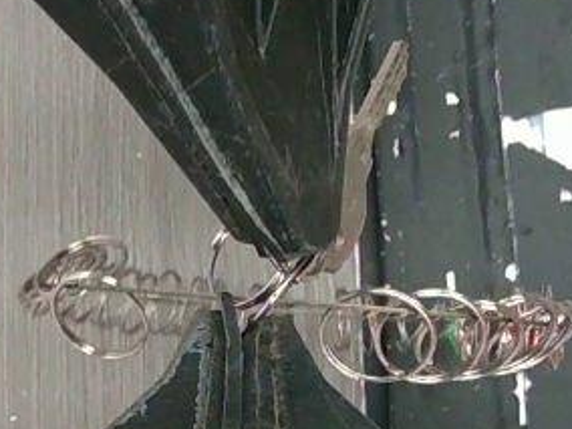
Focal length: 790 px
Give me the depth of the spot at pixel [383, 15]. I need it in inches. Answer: About 15.3 in.
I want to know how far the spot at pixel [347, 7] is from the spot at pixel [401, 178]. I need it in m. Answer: ~0.251 m
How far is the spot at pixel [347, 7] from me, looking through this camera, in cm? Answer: Maybe 13.0 cm.
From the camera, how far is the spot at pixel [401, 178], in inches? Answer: The depth is 14.8 in.
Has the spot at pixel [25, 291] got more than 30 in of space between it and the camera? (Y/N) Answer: N.
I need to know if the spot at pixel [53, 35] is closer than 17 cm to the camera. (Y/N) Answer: N.
